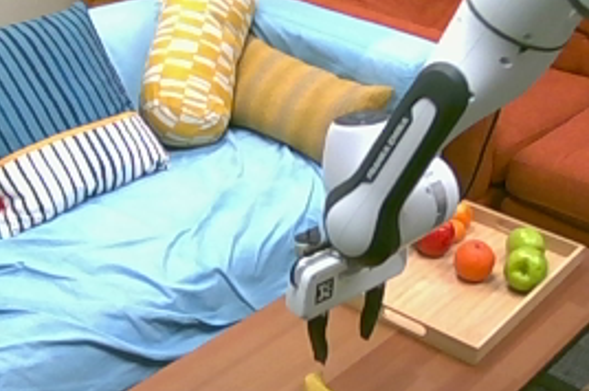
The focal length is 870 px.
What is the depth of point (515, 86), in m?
0.856
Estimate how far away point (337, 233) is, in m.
0.966
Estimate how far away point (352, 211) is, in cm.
94.5
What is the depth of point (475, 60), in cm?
83.8
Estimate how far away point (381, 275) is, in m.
1.191
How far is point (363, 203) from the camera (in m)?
0.936
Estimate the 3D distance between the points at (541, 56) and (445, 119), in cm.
10.7
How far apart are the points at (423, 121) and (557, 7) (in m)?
0.161
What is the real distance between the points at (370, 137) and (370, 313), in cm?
29.7
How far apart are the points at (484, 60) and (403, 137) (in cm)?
10.9
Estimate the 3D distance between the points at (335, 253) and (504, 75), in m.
0.352
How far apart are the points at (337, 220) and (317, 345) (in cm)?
28.3
